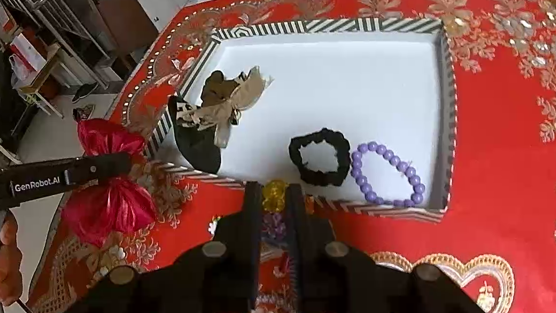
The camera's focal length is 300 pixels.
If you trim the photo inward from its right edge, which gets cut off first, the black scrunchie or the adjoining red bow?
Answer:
the black scrunchie
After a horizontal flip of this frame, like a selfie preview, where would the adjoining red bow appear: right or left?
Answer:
right
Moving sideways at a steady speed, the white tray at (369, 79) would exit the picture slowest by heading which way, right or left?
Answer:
left
